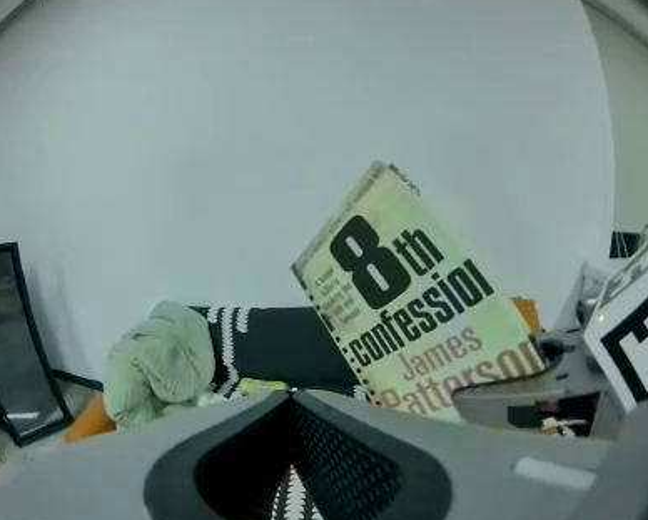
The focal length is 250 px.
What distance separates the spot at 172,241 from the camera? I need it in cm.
I'd estimate 94.6 centimetres.
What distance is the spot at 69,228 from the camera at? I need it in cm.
I'd say 92.6 centimetres.
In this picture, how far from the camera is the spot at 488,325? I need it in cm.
The camera is 17.8 centimetres from the spot at 488,325.
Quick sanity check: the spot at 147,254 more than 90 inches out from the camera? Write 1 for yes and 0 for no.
0
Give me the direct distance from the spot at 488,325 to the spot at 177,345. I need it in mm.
Close to 880 millimetres.
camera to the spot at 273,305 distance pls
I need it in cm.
Roughly 100.1 centimetres.
